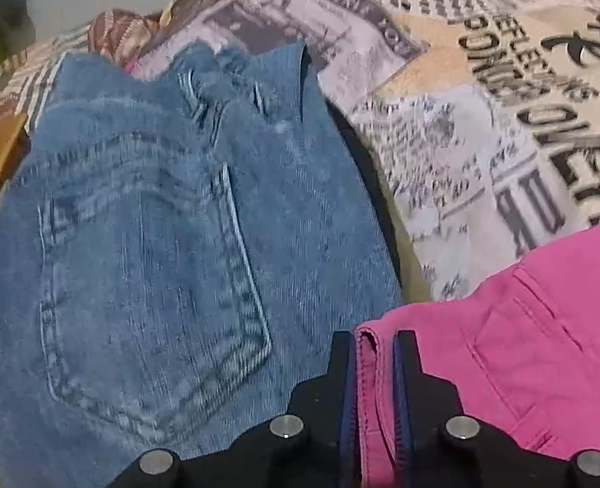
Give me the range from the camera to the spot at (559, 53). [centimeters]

30.5 cm

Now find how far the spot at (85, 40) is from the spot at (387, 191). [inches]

27.4 in

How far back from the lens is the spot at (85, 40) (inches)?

26.1 in

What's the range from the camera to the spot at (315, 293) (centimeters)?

15.6 cm

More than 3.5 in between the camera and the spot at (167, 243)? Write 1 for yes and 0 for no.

1

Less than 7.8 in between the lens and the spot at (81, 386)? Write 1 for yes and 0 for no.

1

